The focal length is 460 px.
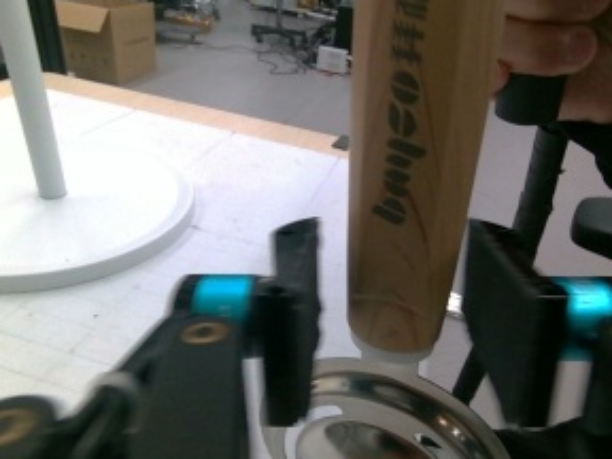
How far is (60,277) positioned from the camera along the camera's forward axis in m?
0.301

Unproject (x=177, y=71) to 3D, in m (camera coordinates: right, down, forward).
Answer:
(-0.755, -0.941, 2.831)

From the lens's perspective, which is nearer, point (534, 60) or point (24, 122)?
point (534, 60)

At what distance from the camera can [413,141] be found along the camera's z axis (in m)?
0.078

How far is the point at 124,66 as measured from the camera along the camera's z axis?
2516mm

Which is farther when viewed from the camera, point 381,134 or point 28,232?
point 28,232

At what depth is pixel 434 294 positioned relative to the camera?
9.0 centimetres

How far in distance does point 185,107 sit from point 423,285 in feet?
1.923

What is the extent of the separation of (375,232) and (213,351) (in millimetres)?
39

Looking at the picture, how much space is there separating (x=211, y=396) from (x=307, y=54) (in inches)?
145.25

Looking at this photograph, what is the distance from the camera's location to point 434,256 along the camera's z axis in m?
0.087

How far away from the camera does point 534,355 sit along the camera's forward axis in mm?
73

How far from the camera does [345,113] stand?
2557 millimetres

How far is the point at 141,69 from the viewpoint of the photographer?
268.0 cm

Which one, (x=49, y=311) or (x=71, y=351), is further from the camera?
(x=49, y=311)

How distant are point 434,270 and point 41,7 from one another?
1514 millimetres

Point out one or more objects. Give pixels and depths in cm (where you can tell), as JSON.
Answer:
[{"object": "round metal bowl", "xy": [377, 449]}, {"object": "wooden handle", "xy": [419, 141], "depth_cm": 7.7}]

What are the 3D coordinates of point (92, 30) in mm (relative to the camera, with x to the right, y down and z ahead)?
(-1027, -963, 2342)
